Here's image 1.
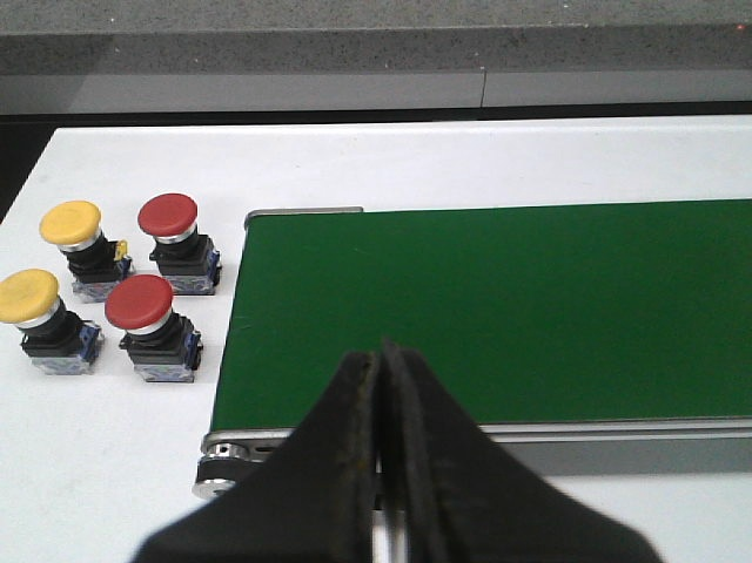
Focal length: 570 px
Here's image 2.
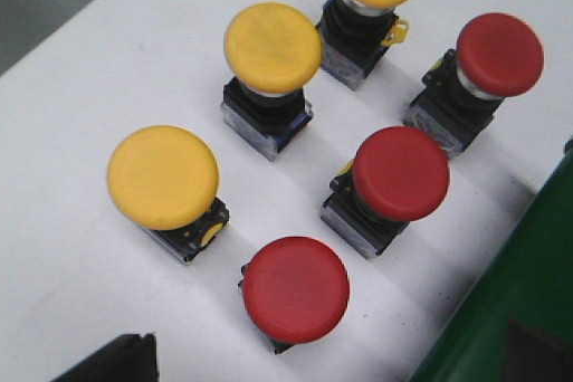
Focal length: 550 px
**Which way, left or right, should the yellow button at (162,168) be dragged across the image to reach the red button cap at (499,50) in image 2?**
right

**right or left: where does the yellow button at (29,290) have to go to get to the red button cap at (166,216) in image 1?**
right

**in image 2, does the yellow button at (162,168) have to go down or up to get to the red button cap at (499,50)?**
up

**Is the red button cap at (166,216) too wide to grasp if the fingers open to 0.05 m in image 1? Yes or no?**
No

